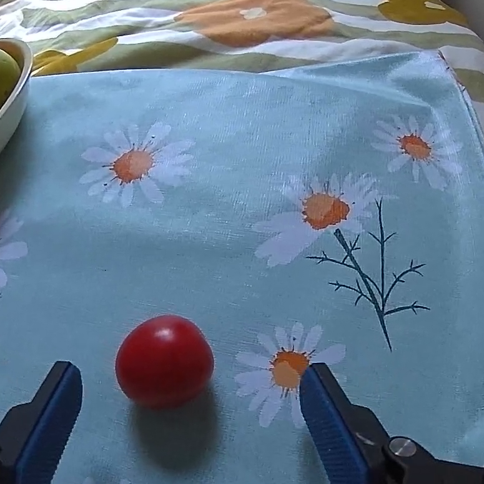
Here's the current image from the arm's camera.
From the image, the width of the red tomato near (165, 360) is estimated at 3 cm.
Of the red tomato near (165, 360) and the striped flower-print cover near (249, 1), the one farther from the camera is the striped flower-print cover.
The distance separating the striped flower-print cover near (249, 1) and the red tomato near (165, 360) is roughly 74 cm.
